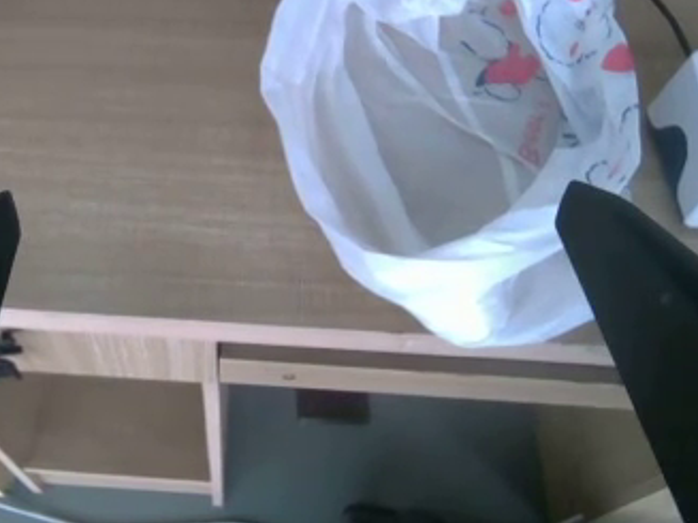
1. Less than 21 in between the lens and the surface at (551, 457)? (Y/N)
N.
2. Of the surface at (112, 519) and the surface at (579, 152), which is a longer way from the camera?
The surface at (112, 519).
3. Please tell me the depth of the surface at (366, 363) as seen from the camera. I need it in inches. A rough figure will do.
21 in.
4. Can you estimate how far the surface at (310, 20) is from the surface at (88, 82) in inches? A rough figure will do.
7 in.
5. Find the depth of the surface at (139, 474). I need it in inches. A rough figure will do.
37 in.
6. the surface at (310, 20) further than 9 in from cam
(Y/N)
Y.
7. From this vantage point, how far off is the surface at (88, 82) in inches? A rough figure will do.
20 in.
